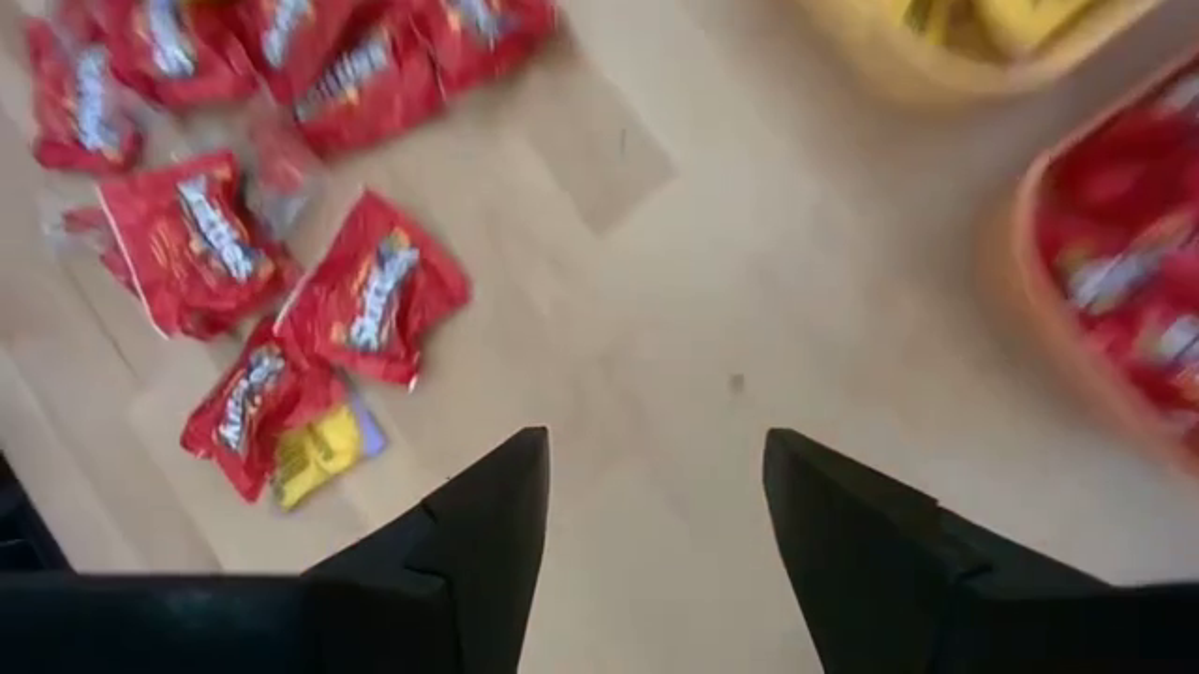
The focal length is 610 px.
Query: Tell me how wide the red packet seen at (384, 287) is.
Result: About 0.059 metres.
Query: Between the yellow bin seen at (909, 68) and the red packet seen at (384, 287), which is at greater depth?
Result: The red packet.
